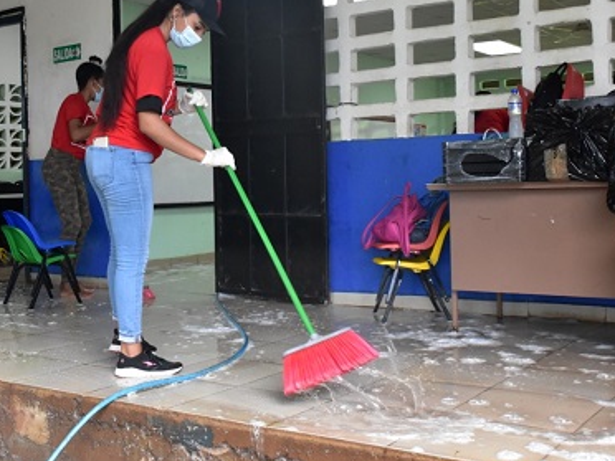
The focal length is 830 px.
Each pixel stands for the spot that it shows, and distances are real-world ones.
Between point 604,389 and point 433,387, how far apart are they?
0.60m

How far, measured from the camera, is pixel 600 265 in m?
3.70

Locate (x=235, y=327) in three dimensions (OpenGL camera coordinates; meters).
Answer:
(-0.39, -0.52, -4.44)

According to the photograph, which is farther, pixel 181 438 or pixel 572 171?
pixel 572 171

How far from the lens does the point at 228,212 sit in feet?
18.2

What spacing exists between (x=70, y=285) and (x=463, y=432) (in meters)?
3.73

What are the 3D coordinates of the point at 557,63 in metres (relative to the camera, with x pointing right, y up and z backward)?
(1.32, 0.88, -4.47)

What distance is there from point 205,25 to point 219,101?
7.26ft

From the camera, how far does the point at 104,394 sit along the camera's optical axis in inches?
121

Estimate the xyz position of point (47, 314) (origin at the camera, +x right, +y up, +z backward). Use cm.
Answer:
(-159, -51, -498)

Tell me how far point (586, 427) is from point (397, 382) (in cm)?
79

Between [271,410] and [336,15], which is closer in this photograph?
[271,410]

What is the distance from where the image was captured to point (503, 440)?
248 centimetres

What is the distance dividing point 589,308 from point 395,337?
3.70 feet

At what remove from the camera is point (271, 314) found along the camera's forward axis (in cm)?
485

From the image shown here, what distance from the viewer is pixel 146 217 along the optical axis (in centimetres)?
335

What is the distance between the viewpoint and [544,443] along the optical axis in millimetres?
2445

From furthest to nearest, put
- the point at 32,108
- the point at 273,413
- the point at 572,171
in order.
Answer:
the point at 32,108, the point at 572,171, the point at 273,413

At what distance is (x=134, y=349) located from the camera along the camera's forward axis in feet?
10.8

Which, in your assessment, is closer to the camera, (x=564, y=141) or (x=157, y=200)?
(x=564, y=141)

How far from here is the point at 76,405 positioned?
3.04m

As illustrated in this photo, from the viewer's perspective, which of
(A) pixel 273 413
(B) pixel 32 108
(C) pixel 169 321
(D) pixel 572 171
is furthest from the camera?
(B) pixel 32 108

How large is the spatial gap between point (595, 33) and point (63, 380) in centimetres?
313
